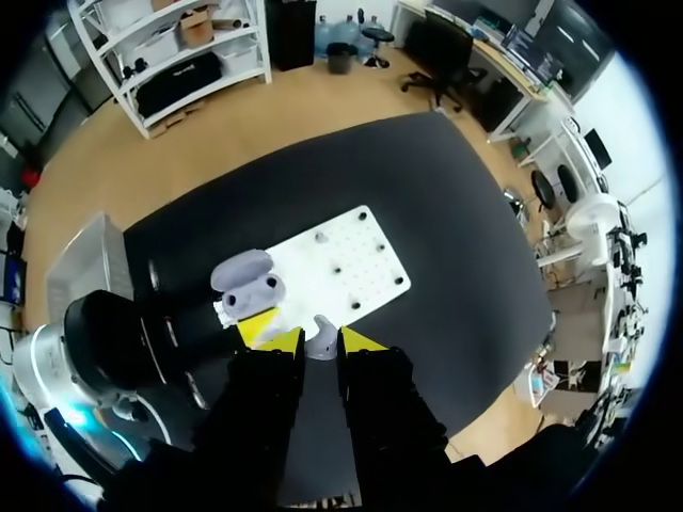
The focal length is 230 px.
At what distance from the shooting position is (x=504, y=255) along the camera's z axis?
0.389m

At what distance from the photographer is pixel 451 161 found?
439 mm

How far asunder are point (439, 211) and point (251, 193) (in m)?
0.353

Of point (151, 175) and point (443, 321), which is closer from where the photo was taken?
point (443, 321)

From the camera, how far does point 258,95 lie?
1.428 m

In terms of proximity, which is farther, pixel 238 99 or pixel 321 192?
pixel 238 99

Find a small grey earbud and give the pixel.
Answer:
(324, 341)

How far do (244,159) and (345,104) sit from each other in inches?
33.63

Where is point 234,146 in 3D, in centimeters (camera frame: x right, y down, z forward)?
(-61.3, -66.7, 127.9)

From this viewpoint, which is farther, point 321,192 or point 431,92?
point 431,92

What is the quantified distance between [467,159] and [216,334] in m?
0.649

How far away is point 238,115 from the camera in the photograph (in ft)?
4.454

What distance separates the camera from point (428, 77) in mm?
1534

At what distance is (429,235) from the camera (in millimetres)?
383

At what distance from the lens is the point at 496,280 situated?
37.2 cm

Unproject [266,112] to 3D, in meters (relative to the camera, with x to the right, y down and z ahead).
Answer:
(-0.448, -0.984, 1.376)

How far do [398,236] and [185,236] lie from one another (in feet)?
1.247

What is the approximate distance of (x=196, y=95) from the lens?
126.5 centimetres
